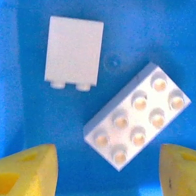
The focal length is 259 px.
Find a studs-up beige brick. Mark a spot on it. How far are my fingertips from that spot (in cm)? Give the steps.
Where the fingertips would meet: at (108, 158), depth ~ 9.3 cm
Studs-up beige brick: at (138, 116), depth ~ 15.8 cm
Forward = object depth - fingertip depth = 15.8 - 9.3 = 6.5 cm
Right of the fingertips ~ 1.9 cm
Down from the fingertips ~ -0.1 cm
Straight-line distance = sqrt(forward**2 + right**2 + down**2) = sqrt(6.5**2 + 1.9**2 + (-0.1)**2) = 6.8 cm
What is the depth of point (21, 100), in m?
0.168
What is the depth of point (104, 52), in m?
0.170
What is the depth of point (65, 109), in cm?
17.3
